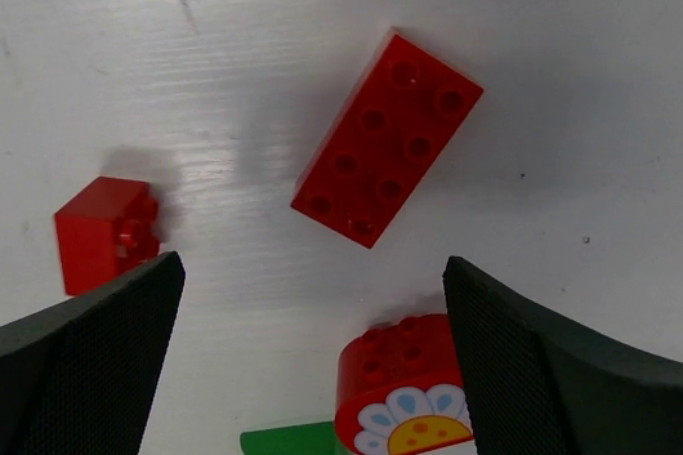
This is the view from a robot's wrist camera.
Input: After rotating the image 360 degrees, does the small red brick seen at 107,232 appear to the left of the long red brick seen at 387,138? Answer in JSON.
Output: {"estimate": "yes"}
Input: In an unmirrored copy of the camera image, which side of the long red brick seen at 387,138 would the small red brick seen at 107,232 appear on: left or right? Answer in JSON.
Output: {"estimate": "left"}
